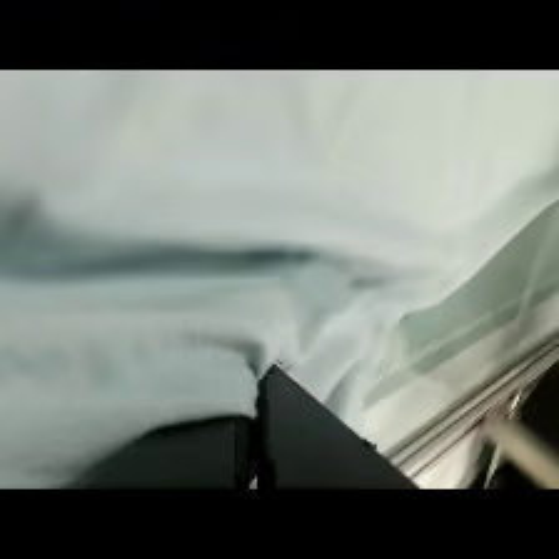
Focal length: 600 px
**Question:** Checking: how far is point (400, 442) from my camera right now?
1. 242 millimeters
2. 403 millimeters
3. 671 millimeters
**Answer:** 2

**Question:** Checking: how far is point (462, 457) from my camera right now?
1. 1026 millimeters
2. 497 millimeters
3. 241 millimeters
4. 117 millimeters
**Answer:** 2

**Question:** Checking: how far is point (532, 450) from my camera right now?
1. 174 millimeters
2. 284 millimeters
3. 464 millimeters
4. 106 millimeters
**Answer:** 3

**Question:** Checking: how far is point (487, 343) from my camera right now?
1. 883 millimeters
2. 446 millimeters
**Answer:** 2

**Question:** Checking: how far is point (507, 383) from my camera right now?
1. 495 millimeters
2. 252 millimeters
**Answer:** 1

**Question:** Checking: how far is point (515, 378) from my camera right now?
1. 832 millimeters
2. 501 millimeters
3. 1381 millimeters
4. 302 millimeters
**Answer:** 2

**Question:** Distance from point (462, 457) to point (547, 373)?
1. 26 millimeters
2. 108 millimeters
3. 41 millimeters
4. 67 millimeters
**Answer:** 2

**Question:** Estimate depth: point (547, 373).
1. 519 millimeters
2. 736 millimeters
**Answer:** 1

